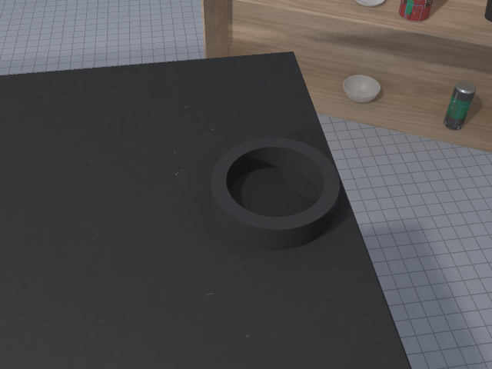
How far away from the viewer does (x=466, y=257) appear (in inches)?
50.43

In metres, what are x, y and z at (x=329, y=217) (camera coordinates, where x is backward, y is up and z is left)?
(-0.430, -0.025, -0.063)

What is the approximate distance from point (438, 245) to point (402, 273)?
0.124 metres

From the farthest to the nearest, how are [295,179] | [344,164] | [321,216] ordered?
[344,164] > [295,179] > [321,216]

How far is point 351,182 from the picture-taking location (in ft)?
4.737

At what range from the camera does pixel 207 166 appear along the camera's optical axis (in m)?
0.486

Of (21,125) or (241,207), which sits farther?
(21,125)

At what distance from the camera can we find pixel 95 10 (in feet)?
6.679

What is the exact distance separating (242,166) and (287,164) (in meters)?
0.039

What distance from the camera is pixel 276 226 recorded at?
0.409m

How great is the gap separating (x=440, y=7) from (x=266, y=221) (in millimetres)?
1224

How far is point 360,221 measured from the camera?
135.4 centimetres

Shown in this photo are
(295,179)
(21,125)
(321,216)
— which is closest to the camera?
(321,216)

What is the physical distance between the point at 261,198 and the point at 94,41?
63.05 inches

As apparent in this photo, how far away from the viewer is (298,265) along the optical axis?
1.361 feet

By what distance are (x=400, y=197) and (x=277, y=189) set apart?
1007mm

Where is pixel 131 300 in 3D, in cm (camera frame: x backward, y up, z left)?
(-39.4, -8.0, 7.9)

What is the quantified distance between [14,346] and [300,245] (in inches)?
8.20

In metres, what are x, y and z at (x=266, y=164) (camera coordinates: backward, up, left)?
(-0.482, 0.017, -0.017)

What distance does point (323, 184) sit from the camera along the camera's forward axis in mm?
446

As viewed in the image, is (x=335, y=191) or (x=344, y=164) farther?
(x=344, y=164)

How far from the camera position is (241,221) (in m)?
0.413

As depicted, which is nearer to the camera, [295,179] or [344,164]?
[295,179]
